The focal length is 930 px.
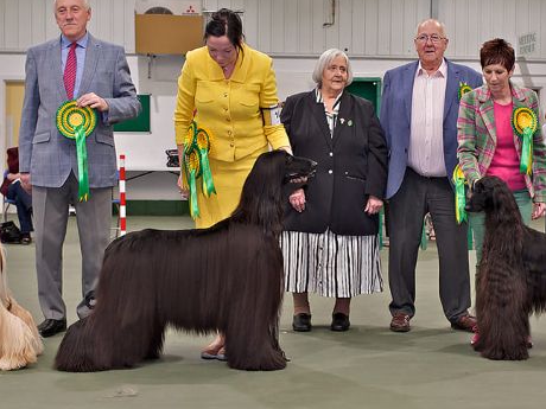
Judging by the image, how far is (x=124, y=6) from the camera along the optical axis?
48.9ft

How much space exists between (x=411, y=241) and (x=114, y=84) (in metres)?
1.84

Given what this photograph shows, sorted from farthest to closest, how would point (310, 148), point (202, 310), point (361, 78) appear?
point (361, 78) > point (310, 148) > point (202, 310)

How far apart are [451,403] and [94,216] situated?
7.24 feet

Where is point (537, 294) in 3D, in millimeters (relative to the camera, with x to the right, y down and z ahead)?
(1278, 437, 4460)

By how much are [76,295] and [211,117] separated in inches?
103

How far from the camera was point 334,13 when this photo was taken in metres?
15.0

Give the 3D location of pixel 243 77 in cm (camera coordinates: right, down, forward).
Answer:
(-14, -63, 463)

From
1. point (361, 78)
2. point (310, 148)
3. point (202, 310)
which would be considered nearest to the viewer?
point (202, 310)

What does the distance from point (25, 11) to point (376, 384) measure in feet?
40.6

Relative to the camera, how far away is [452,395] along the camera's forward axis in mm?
3754

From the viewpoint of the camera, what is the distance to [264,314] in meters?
4.14

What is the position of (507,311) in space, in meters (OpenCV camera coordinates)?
(1.12, 0.51, 4.41)

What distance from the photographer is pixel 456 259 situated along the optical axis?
5187 mm

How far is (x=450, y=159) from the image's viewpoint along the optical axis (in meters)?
5.12

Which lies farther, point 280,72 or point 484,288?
point 280,72

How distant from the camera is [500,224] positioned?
4489 mm

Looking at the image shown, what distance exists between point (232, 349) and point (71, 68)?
1.76m

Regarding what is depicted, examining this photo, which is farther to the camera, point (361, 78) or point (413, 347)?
point (361, 78)

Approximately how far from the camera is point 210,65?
465 centimetres

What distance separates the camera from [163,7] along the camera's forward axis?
14.7 meters

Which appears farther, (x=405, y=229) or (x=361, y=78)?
(x=361, y=78)

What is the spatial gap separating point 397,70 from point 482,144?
75cm
